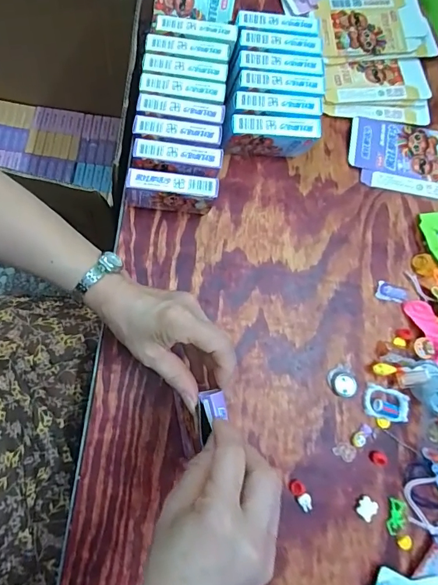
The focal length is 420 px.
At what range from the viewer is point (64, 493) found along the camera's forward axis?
0.46 meters

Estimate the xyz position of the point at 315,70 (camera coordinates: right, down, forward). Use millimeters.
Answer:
(100, -247, 454)

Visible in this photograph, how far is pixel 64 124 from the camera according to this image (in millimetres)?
954

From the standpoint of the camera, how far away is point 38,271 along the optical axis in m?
0.35

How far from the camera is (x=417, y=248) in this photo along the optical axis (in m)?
0.53

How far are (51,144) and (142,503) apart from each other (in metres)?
0.84

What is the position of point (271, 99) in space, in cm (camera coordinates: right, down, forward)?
(5.2, -21.1, 44.0)

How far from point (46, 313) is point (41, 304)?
0.76 inches

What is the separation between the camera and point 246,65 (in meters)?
0.44

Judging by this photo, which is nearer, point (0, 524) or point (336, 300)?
point (0, 524)

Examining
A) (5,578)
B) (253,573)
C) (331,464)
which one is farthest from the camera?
(331,464)

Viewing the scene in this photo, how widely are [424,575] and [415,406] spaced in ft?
0.48

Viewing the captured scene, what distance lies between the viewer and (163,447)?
1.468 ft

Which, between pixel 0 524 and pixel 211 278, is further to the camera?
pixel 211 278

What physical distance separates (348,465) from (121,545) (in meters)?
0.24

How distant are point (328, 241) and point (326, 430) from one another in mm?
198

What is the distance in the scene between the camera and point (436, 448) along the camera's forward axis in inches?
19.74

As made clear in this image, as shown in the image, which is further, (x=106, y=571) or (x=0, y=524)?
(x=106, y=571)

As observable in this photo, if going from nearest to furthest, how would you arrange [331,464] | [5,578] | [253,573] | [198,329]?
[253,573] → [198,329] → [5,578] → [331,464]

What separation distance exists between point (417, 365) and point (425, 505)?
0.435 feet

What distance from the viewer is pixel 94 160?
0.96 metres

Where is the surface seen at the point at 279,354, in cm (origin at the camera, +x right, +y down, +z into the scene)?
(5.4, 5.5, 48.5)

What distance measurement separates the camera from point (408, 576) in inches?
19.23
